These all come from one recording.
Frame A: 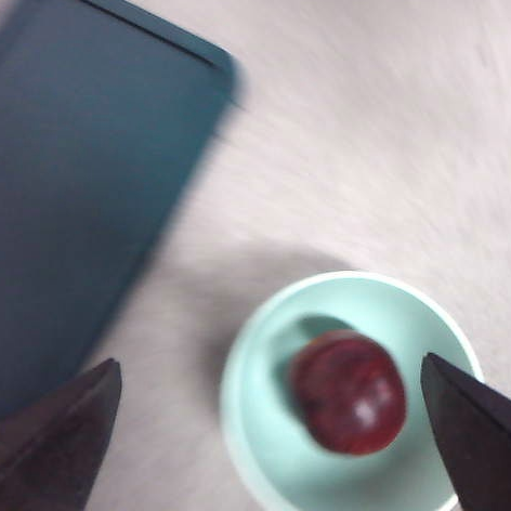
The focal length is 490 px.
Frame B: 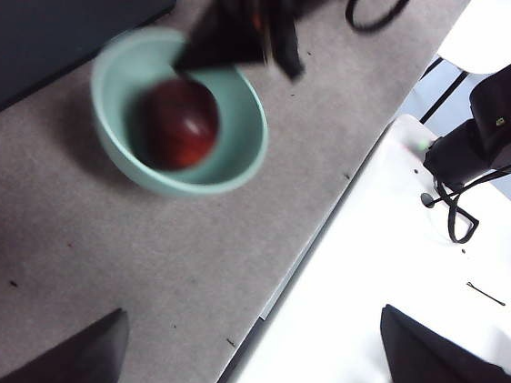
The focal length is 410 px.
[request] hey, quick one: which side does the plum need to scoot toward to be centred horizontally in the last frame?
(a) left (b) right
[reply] (b)
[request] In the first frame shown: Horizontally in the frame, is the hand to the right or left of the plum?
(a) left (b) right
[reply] (a)
